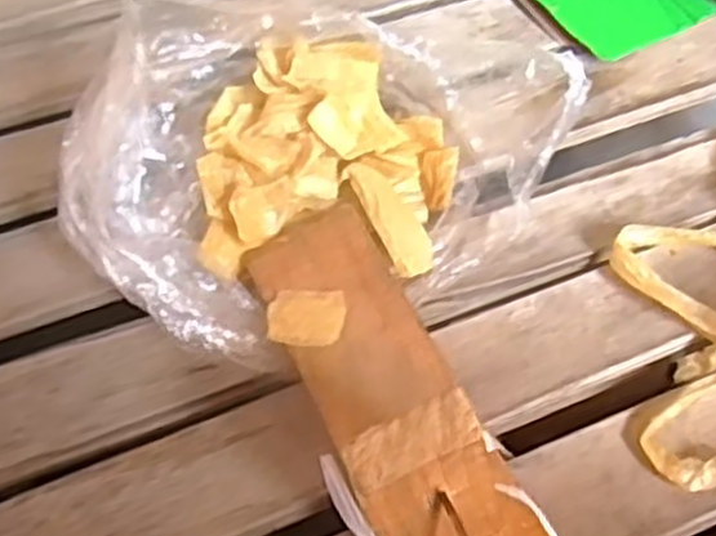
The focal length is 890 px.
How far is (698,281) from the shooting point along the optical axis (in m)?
0.433

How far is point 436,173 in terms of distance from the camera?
0.472m

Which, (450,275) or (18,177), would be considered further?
(18,177)

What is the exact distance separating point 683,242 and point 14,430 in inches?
13.13

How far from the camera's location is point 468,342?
1.421 ft

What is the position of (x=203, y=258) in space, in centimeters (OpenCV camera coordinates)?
(-7.1, -0.6, 44.3)

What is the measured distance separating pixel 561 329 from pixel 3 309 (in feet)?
0.938

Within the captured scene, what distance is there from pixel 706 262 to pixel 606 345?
7.3 cm

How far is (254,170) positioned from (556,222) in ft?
0.519

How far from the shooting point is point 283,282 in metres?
0.436

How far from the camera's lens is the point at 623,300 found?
17.09 inches

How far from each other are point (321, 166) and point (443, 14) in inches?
6.81

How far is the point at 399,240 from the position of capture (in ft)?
1.452

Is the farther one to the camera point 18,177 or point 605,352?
point 18,177

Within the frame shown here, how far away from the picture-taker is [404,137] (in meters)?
0.487

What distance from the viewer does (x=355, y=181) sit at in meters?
0.458

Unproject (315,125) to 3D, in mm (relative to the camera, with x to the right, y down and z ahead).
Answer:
(-19, -73, 458)

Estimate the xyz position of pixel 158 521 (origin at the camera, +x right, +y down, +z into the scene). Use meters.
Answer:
(-0.082, 0.107, 0.407)

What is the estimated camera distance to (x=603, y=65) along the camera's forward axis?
1.710 feet

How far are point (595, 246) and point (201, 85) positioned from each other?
0.240 meters
